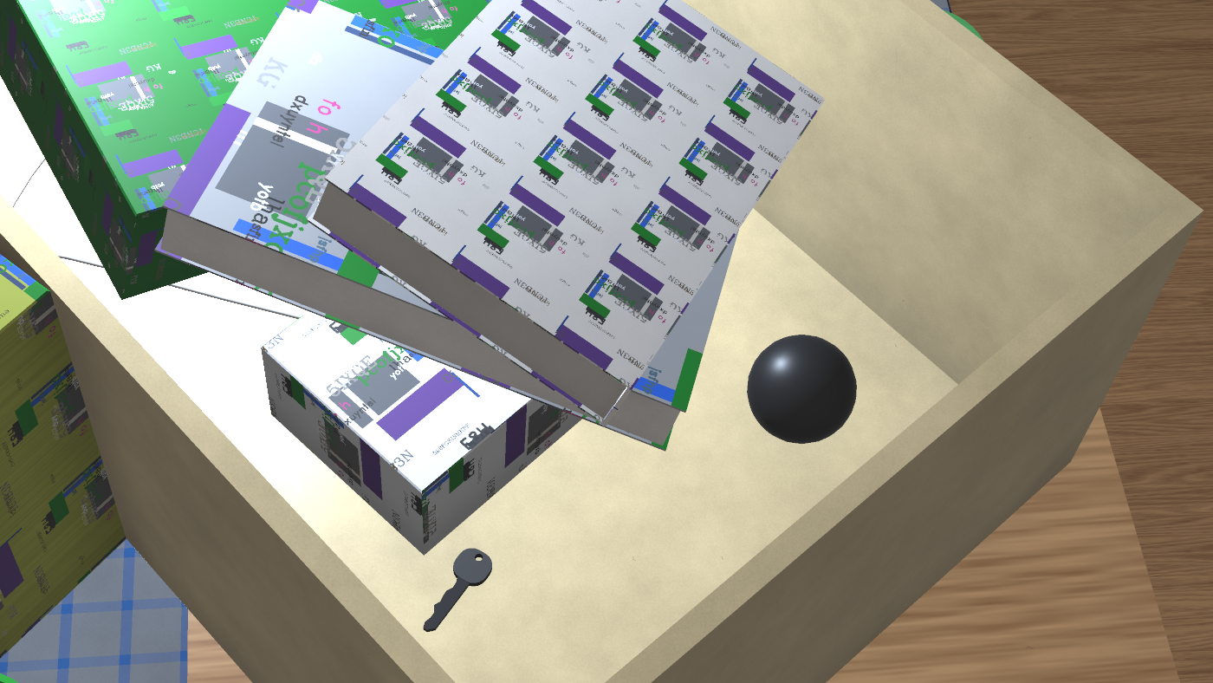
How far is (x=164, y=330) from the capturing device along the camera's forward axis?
3.383ft

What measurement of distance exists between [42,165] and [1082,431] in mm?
589

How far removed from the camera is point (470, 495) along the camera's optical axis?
3.157 feet

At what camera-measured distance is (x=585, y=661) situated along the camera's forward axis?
3.087ft

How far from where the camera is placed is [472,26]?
0.865 metres

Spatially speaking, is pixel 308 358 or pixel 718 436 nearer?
pixel 308 358

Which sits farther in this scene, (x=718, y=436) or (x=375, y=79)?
(x=718, y=436)

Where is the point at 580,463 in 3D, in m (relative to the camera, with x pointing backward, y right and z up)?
(-1.002, -0.013, -0.063)

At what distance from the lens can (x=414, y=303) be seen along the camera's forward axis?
31.81 inches

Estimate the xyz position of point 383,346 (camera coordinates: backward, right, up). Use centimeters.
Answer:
(-95.7, -11.1, -0.2)

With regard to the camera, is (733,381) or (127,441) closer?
(127,441)

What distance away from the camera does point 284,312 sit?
103.9 centimetres

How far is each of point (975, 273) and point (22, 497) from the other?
473 mm

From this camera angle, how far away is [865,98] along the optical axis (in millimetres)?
963

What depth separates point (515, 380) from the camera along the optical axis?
0.828m

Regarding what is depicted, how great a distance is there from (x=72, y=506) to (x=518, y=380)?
23.2cm

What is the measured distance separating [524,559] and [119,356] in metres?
0.275
